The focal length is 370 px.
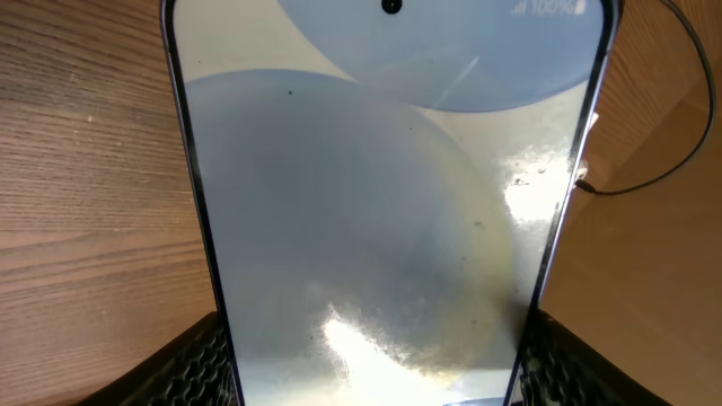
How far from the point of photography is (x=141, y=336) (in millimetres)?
318

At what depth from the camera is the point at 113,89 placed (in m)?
0.19

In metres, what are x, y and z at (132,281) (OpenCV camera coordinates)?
(-0.174, 0.058, 0.275)

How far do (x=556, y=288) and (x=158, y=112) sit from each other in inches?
37.09

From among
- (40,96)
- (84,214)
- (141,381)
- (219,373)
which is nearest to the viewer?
(141,381)

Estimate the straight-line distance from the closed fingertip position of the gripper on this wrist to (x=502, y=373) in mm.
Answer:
40

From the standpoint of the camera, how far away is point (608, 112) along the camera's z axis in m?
0.56

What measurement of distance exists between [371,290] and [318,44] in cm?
5.4

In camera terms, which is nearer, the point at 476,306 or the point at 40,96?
the point at 476,306

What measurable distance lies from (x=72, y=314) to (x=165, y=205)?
11.1 cm

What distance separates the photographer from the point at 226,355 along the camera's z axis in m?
0.09

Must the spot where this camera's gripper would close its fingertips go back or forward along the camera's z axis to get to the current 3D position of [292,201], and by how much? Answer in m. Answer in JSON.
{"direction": "back", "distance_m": 0.019}

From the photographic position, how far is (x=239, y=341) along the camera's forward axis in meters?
0.09

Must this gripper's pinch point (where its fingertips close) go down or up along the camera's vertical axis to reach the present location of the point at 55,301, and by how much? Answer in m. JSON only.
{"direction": "down", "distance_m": 0.034}

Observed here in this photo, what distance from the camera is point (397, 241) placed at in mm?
81

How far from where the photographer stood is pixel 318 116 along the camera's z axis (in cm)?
7.0

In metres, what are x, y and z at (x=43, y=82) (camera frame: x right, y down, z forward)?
(-0.151, -0.058, 0.172)

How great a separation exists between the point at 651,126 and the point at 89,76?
908 mm

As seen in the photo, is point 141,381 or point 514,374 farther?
point 514,374

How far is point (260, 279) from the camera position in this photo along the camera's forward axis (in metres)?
0.08

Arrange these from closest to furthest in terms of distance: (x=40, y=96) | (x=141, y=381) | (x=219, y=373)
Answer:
(x=141, y=381) → (x=219, y=373) → (x=40, y=96)

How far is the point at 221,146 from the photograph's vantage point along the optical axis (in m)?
0.07

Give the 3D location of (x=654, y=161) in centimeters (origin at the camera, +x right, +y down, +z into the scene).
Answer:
(61.1, -8.9, 75.6)

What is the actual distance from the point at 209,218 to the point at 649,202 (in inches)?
36.88

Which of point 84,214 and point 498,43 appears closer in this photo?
point 498,43

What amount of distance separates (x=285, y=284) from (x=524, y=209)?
5.5 cm

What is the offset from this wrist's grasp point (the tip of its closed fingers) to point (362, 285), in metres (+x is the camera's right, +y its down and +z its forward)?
(0.001, -0.015, -0.010)
